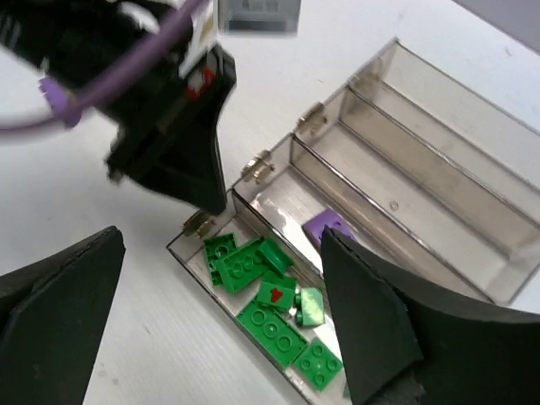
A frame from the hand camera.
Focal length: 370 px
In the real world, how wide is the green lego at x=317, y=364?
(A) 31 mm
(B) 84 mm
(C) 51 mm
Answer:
A
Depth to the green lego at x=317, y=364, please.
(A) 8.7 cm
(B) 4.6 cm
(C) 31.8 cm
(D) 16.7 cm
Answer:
C
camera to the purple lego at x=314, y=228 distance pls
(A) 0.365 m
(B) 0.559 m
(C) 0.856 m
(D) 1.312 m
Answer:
A
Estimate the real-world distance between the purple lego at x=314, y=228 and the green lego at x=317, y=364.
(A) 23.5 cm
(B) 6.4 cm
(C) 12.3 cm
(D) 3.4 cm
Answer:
C
